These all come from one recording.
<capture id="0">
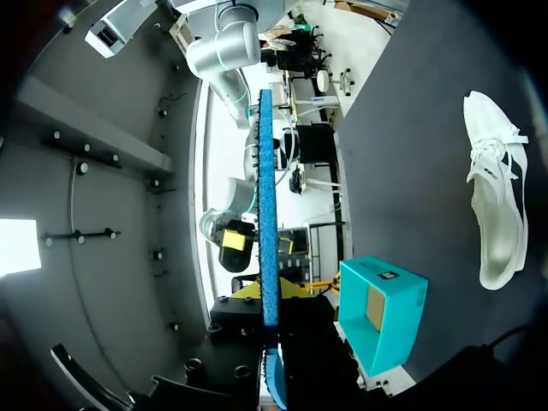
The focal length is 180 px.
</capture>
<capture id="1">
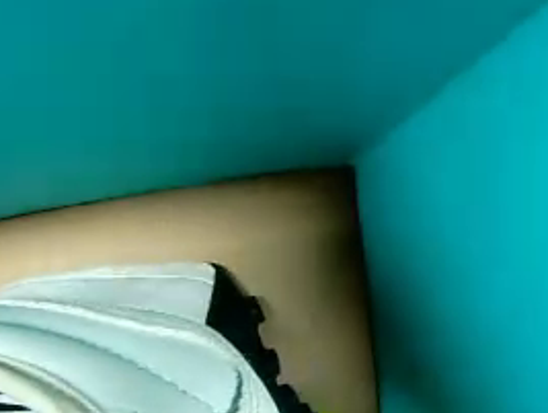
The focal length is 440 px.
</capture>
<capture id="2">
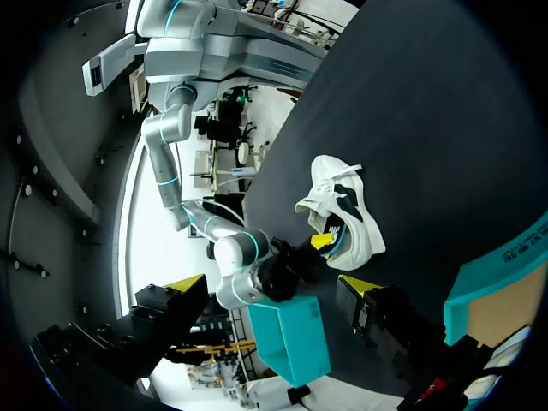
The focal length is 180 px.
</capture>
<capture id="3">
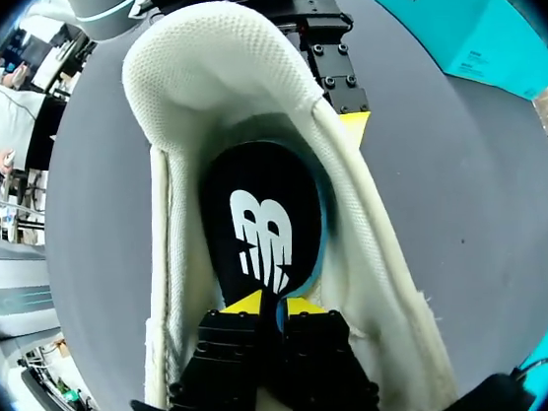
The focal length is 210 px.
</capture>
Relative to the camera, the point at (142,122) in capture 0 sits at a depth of 2.2 m.
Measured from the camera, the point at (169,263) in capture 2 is 2.8 m away.
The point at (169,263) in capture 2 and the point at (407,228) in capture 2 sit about 3.4 m from each other.
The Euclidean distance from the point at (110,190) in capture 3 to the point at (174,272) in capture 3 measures 0.2 m.
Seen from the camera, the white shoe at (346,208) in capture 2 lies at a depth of 0.3 m.
